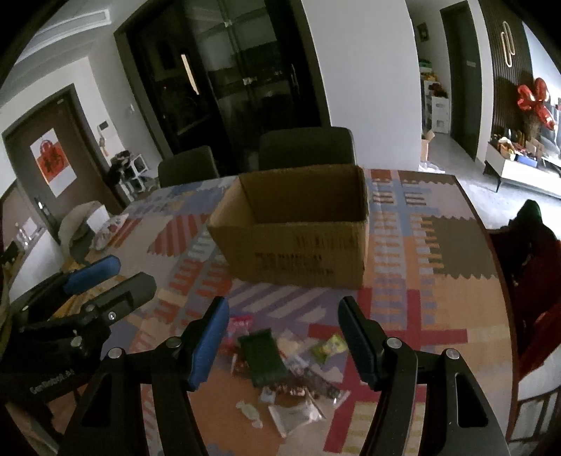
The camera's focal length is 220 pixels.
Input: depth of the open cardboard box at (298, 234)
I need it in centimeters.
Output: 27.3 cm, roughly.
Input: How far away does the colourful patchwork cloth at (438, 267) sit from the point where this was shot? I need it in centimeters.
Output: Somewhere near 32.1 cm.
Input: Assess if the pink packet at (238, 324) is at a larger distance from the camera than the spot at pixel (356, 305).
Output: Yes
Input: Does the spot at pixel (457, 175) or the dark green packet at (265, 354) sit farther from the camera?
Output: My answer is the spot at pixel (457, 175).
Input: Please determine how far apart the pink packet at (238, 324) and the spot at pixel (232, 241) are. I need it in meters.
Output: Looks like 0.133 m.
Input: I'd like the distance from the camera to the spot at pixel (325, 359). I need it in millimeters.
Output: Close to 268 mm.
